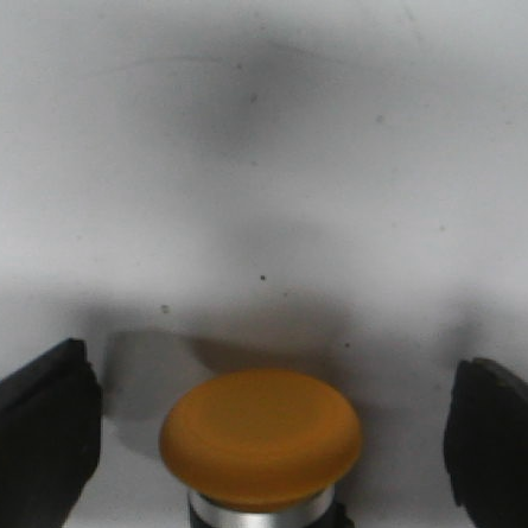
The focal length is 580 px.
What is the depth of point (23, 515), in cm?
8.7
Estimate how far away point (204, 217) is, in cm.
12.4
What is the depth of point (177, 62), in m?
0.117
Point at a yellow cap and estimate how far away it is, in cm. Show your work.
Location: (256, 439)
Edge pixels: (179, 478), (343, 396)
Size in the image = √((343 - 179)² + (478 - 396)²) = 183 px
True size ≈ 3.6 cm
Distance from the camera = focal length · true size / size in the image = 580 · 3.6 / 183 = 11.4 cm
